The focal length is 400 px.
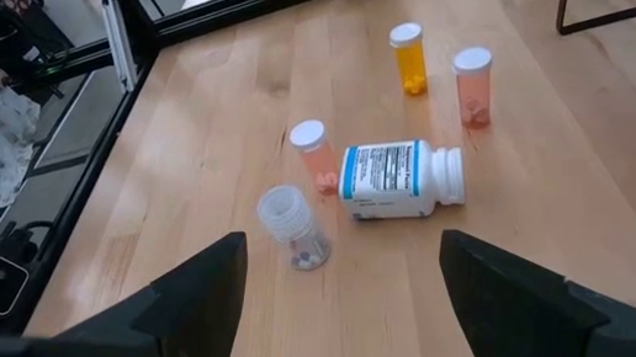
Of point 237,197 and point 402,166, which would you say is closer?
point 402,166

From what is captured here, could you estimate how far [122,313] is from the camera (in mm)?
62

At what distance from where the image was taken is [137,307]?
0.064 metres

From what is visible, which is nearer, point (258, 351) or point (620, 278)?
point (620, 278)

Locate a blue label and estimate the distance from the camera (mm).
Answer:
(401, 179), 267 mm

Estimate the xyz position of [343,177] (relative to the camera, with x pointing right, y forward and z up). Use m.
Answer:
(0.018, 0.284, 0.000)

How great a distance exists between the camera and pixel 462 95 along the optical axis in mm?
308

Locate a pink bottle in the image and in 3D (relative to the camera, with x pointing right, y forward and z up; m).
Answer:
(313, 154), at (-0.003, 0.293, 0.017)

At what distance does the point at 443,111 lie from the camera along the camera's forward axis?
0.351 m

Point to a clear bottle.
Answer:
[290, 227]

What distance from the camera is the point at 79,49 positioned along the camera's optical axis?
71.4 cm

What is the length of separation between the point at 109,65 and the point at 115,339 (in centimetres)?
74.4

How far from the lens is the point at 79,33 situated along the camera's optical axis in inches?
117.28

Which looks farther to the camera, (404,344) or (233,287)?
(404,344)

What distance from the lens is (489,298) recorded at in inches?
3.34

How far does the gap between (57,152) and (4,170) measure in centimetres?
32.3

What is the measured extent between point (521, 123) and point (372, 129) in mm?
121

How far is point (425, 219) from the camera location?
0.285 meters

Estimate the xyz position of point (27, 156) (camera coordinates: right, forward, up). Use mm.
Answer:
(-1841, 2499, 137)
